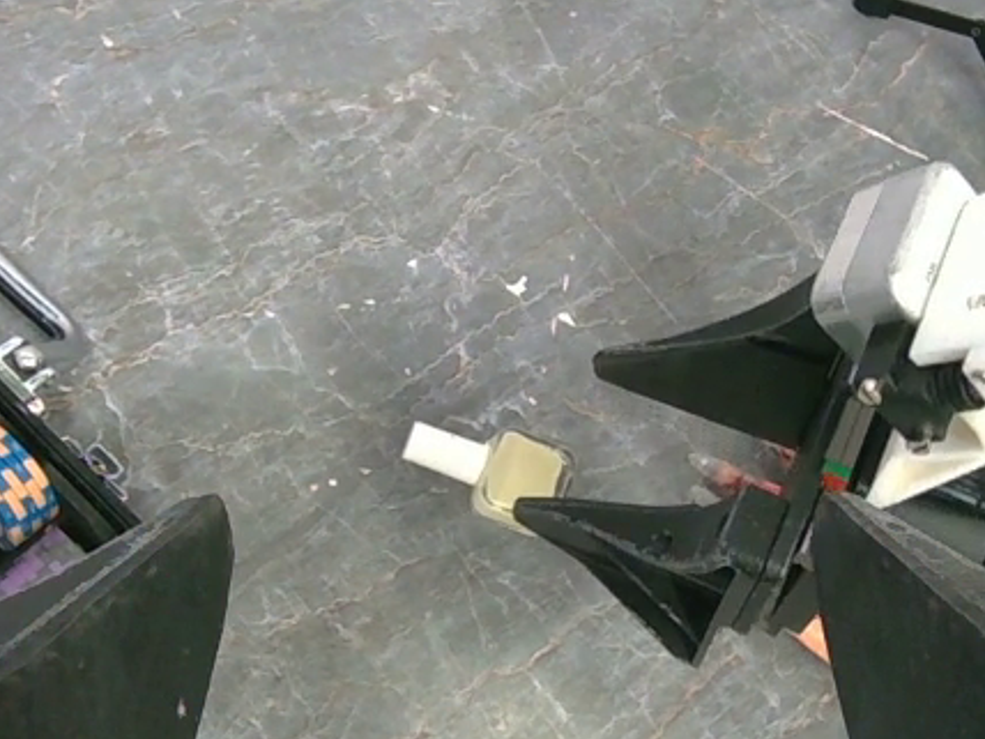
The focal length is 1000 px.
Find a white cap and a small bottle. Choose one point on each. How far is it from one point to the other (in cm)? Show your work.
White cap: pixel (443, 452), depth ≈ 38.2 cm
Small bottle: pixel (516, 468), depth ≈ 38.4 cm
Gap across the image ≈ 2.9 cm
Depth gap = 38.4 - 38.2 = 0.2 cm
Distance = √(gap across the image² + depth gap²) = √(2.9² + 0.2²) = 2.9 cm
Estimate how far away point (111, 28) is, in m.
0.412
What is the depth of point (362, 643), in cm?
36.5
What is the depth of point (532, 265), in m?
0.438
